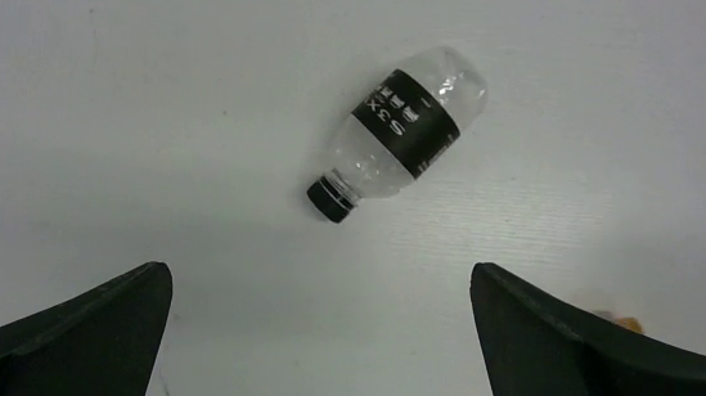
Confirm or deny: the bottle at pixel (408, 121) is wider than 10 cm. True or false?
False

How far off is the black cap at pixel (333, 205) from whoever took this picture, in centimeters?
32.5 cm

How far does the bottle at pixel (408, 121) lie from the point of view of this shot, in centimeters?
30.0 cm

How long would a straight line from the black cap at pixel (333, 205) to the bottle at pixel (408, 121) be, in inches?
2.8 in

